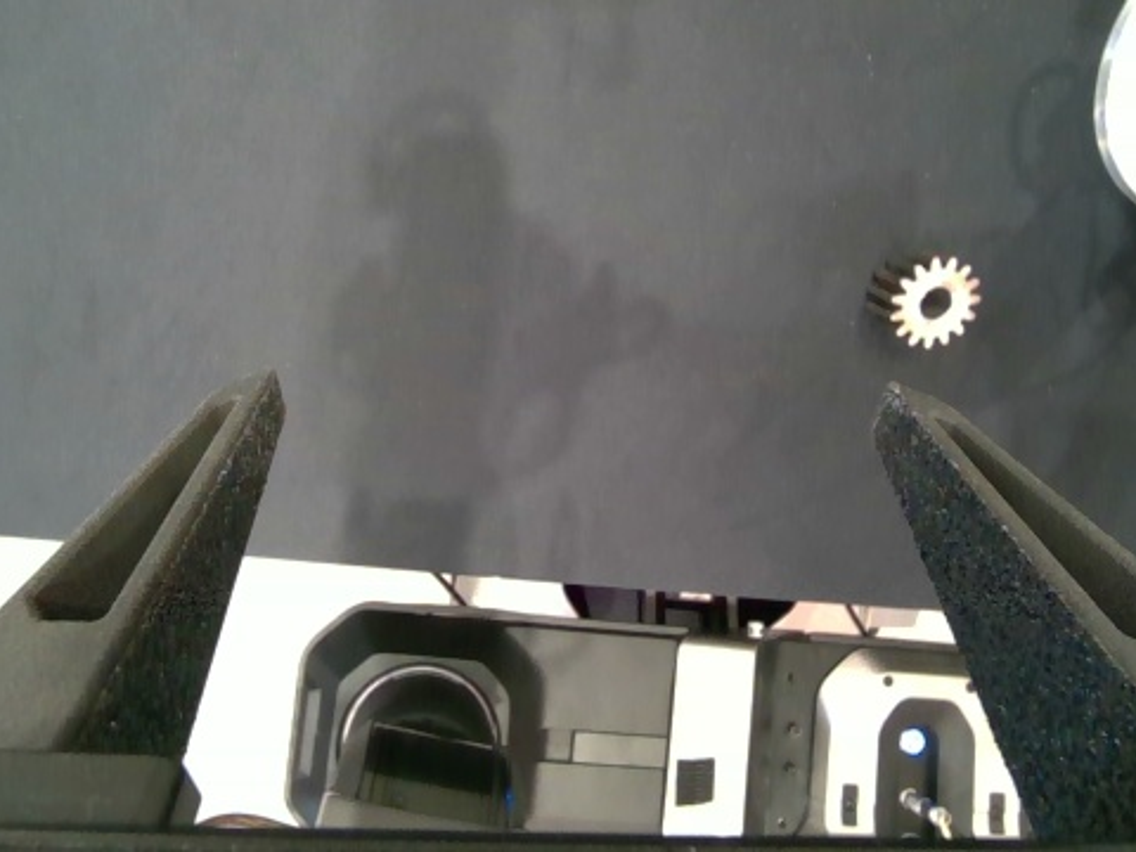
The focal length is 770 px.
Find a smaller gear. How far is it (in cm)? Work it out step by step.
Position in the image: (924, 294)
Edge pixels: (923, 259), (923, 346)
Size in the image = 346 - 259 = 87 px
Actual size: about 4.0 cm
Depth = focal length * actual size / size in the image = 770 * 4.0 / 87 = 35.4 cm
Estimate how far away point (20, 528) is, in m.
0.387
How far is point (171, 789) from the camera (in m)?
0.061
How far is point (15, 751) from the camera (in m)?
0.062
